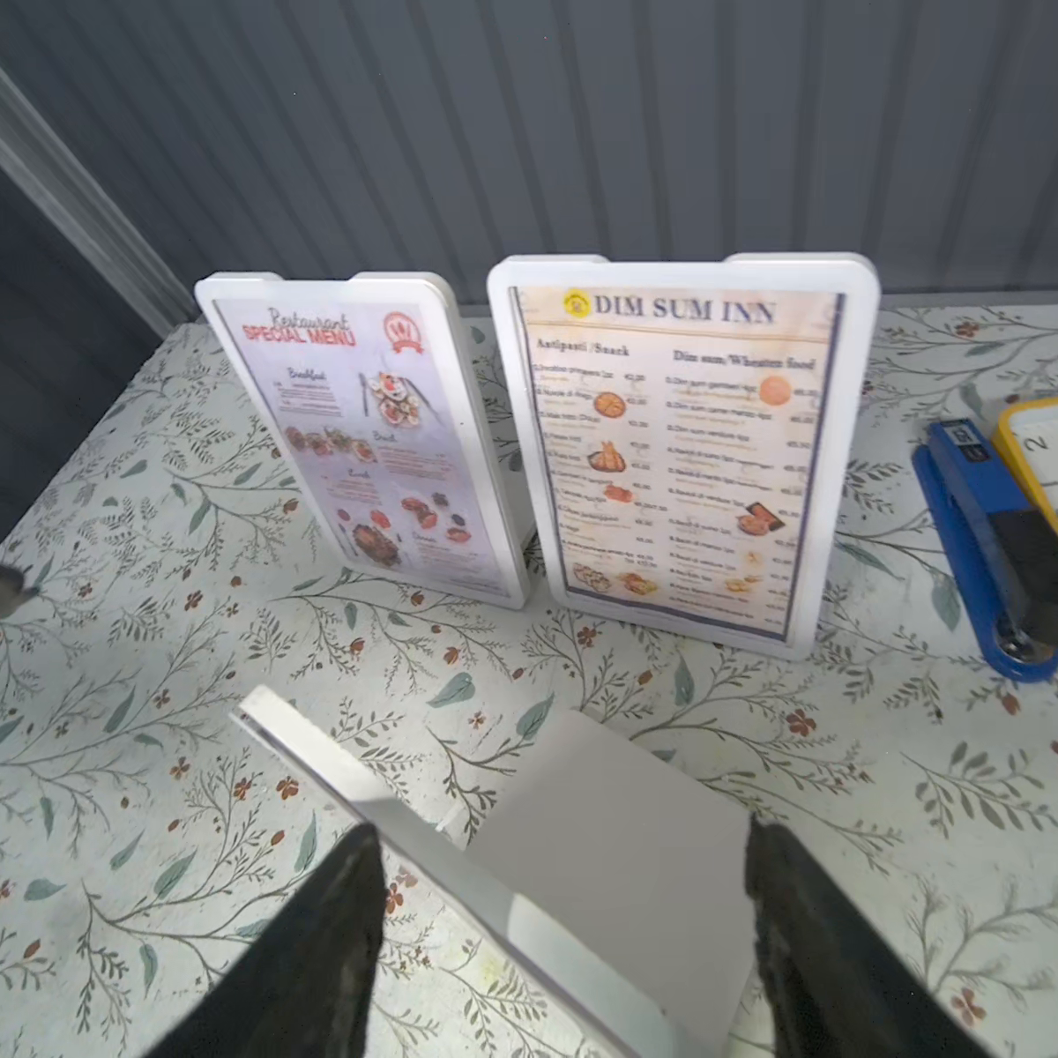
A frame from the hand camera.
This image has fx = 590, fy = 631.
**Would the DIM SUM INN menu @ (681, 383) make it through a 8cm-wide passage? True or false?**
False.

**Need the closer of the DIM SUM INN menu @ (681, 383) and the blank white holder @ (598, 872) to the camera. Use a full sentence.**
Of the DIM SUM INN menu @ (681, 383) and the blank white holder @ (598, 872), the one in front from the camera's view is the DIM SUM INN menu.

